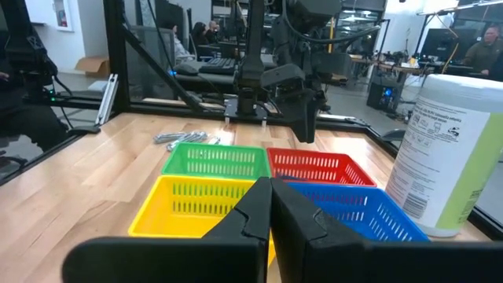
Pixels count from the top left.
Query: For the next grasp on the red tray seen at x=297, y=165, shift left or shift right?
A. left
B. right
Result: B.
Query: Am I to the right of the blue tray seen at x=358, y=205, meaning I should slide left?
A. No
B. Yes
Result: A.
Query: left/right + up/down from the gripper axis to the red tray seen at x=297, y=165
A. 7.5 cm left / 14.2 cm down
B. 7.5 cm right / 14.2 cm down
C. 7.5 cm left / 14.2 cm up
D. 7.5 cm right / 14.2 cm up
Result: B.
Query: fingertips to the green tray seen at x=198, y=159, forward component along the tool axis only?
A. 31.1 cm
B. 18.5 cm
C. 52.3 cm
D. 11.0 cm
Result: A.
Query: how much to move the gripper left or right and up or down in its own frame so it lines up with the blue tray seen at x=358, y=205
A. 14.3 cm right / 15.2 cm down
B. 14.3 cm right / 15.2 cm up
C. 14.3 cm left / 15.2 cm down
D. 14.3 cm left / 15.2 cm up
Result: A.
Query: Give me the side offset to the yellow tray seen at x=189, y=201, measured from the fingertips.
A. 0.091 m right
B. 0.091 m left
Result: B.
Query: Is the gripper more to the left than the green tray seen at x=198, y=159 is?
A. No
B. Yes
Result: A.
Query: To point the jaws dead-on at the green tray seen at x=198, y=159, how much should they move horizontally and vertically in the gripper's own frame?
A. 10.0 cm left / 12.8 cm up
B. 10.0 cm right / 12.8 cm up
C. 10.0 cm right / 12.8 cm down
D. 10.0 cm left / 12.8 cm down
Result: D.
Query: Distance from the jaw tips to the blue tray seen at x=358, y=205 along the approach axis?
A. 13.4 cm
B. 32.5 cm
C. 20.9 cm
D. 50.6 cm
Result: C.
